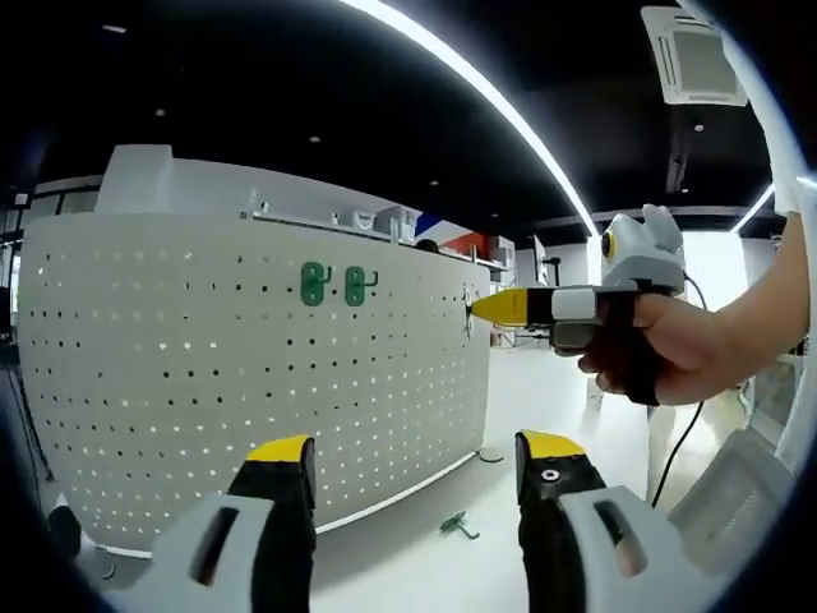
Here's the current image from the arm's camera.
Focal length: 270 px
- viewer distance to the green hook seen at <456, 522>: 27.7 cm
